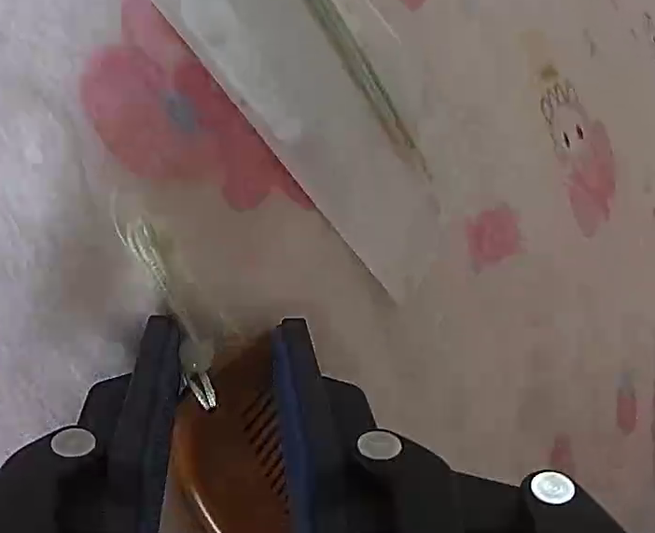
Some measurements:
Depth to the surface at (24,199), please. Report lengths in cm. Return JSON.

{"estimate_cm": 9.4}

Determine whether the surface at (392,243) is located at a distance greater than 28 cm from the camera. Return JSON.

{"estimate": false}

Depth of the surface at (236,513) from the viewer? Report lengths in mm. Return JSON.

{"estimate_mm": 112}

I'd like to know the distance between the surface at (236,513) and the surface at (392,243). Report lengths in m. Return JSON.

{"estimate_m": 0.081}

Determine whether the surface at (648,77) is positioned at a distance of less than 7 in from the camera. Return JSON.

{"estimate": false}

